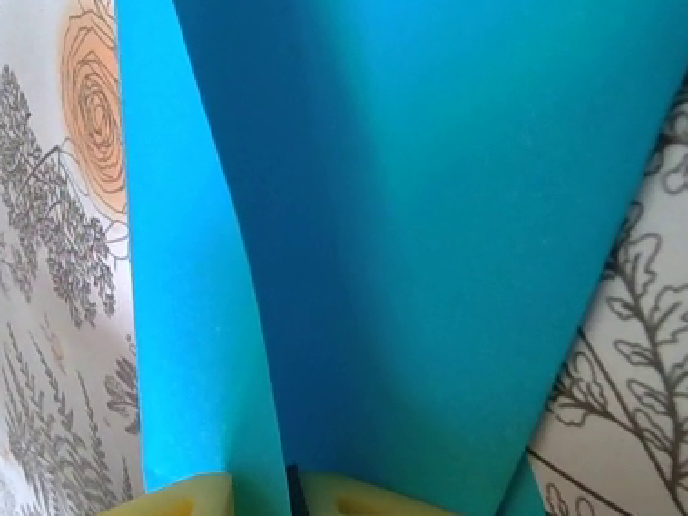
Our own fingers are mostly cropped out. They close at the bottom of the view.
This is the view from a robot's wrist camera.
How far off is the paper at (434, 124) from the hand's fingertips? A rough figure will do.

6 centimeters

